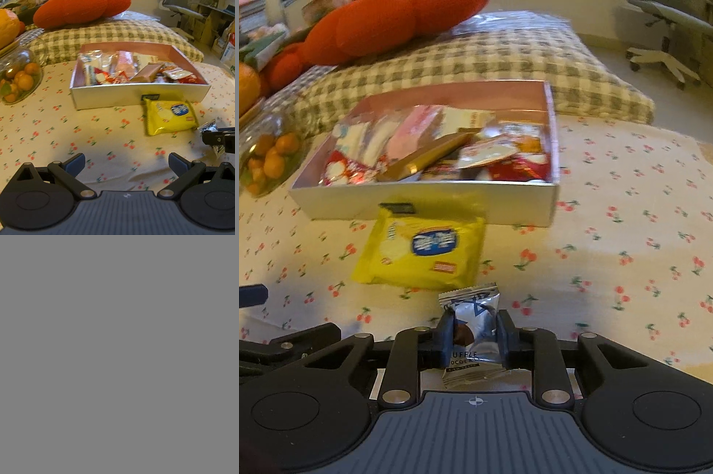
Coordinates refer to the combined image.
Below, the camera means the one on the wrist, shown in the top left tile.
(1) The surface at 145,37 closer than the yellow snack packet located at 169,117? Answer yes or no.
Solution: No
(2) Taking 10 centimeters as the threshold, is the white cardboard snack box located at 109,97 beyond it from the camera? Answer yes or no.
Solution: Yes
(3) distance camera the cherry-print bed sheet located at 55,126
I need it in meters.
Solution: 0.204 meters
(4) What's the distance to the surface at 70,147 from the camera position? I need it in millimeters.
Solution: 182 millimeters
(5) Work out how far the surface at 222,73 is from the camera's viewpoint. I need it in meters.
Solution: 0.350 meters
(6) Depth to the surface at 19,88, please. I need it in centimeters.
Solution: 23.6 centimeters
